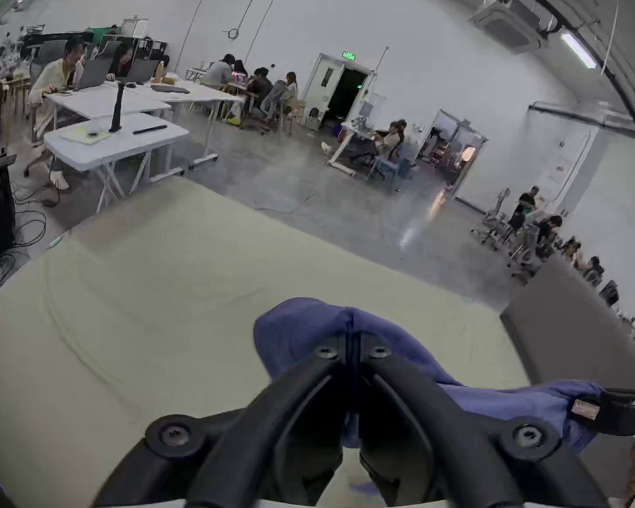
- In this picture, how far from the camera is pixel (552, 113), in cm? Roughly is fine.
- 348 cm
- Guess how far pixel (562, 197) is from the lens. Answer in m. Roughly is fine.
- 4.38 m
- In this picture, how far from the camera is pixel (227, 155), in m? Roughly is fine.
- 2.80 m
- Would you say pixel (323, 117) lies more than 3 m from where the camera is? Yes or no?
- yes
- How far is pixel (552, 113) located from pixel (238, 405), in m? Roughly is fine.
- 7.69 m
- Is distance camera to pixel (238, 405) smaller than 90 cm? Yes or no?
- yes
